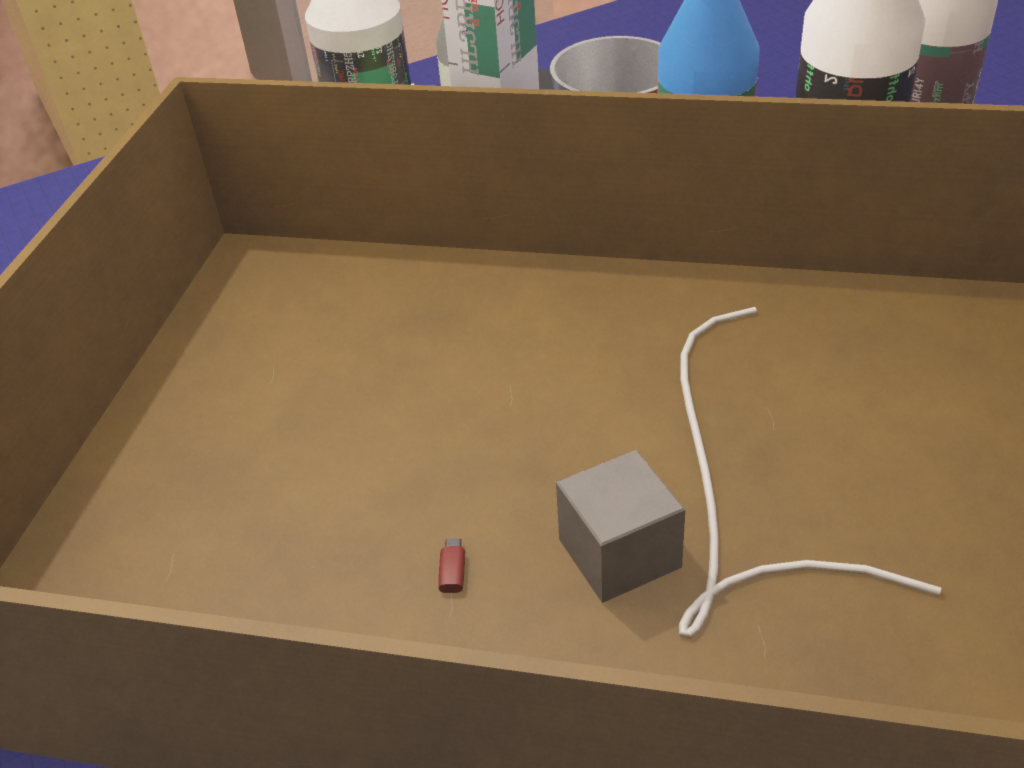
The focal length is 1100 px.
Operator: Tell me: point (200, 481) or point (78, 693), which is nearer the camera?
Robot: Pretty sure it's point (78, 693).
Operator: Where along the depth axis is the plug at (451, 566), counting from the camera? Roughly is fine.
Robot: The camera is 54 cm from the plug at (451, 566).
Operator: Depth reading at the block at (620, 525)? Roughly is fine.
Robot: Looks like 50 cm.
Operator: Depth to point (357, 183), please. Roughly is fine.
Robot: Close to 73 cm.
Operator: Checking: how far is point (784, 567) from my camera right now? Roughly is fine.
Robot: 53 cm.
